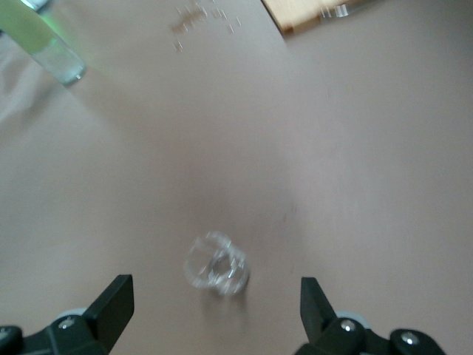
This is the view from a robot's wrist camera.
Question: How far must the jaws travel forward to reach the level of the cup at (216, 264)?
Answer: The cup at (216, 264): 5.5in.

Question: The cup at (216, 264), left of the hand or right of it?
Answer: Pretty sure it's left.

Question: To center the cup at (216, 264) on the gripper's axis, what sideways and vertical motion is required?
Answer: Move the gripper 0.5in to the left and 1.9in down.

